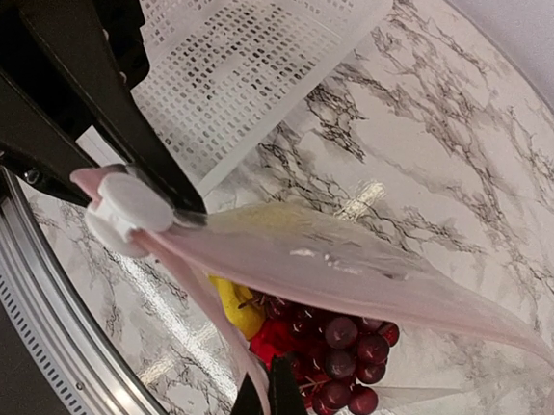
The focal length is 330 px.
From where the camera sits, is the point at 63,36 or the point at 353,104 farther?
the point at 353,104

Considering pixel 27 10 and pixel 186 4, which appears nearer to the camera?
pixel 27 10

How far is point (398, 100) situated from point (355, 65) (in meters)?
0.07

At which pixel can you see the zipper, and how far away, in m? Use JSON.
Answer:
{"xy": [131, 207], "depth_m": 0.057}

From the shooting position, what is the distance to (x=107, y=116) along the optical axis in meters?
0.07

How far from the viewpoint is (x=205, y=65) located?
0.41 meters

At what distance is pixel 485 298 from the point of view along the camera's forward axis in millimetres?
354

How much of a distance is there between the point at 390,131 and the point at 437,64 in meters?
0.14

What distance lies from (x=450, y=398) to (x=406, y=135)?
34.1 cm

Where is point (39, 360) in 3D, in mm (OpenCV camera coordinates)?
(-333, 220, 353)

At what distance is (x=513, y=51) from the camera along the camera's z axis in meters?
0.41

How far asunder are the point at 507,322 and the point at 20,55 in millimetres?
510

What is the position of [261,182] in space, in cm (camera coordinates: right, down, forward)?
(-1.8, -2.9, 38.6)

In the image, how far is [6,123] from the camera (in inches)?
2.33

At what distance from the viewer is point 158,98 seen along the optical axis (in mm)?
405

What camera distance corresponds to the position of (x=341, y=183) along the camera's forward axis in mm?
384

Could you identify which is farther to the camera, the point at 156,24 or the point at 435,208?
the point at 156,24

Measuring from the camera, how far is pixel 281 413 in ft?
0.22
